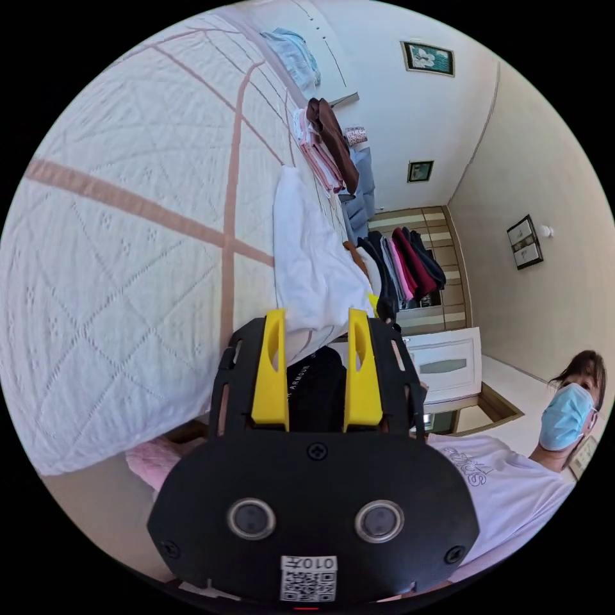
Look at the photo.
Looking at this photo, what's the depth of the surface at column 309, row 418? Reply in plain English.
=> I'd estimate 32.5 centimeters.
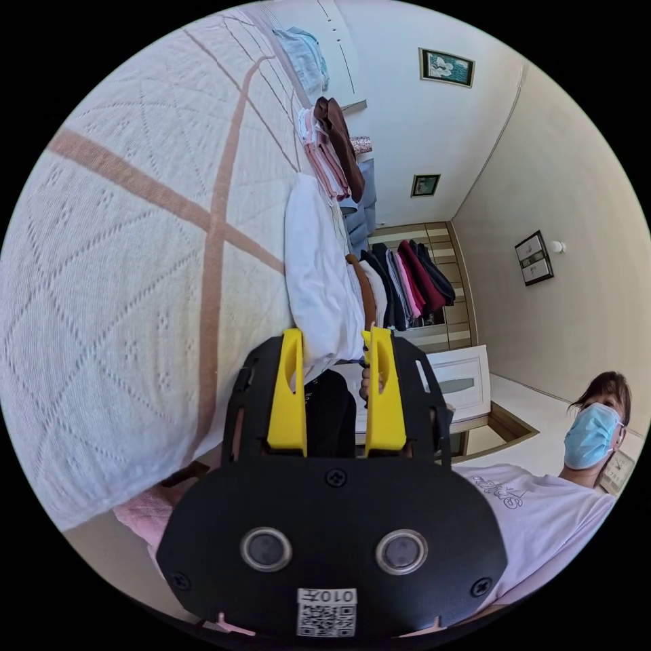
Looking at this photo, what's the depth of the surface at column 207, row 229? Reply in plain English.
=> I'd estimate 7.4 centimeters.
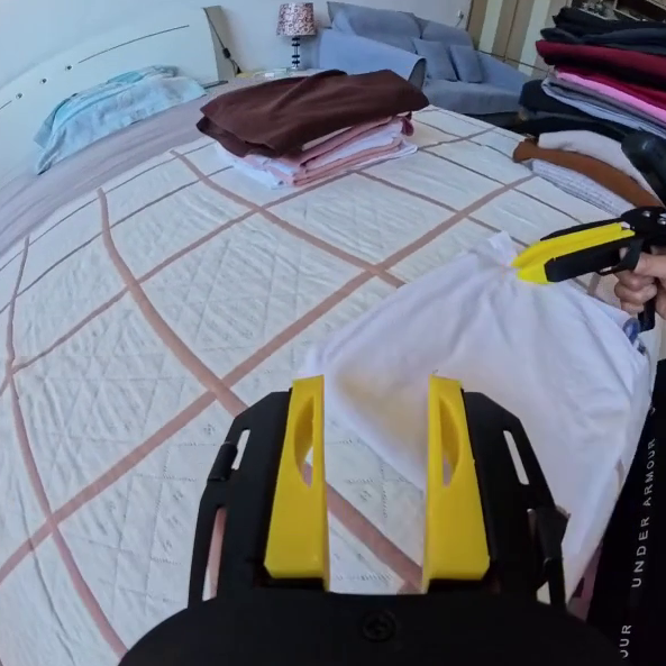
Looking at this photo, what's the depth of the surface at column 400, row 578? Reply in plain English.
=> I'd estimate 14.1 centimeters.
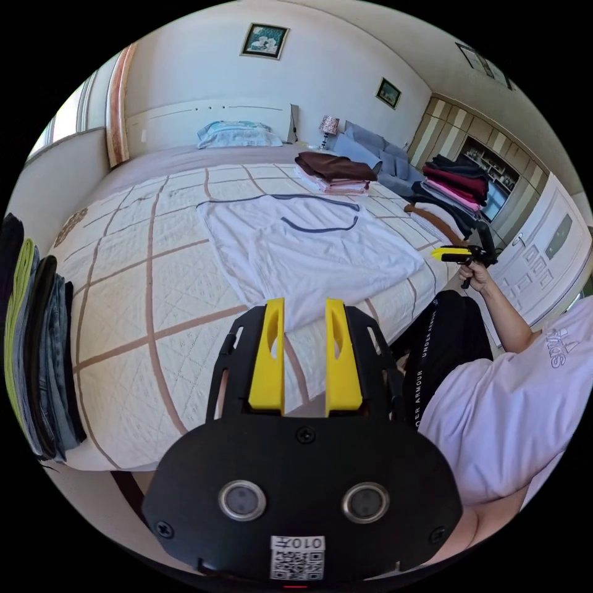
Looking at this photo, what's the depth of the surface at column 413, row 422? Reply in plain English.
=> I'd estimate 26.7 centimeters.
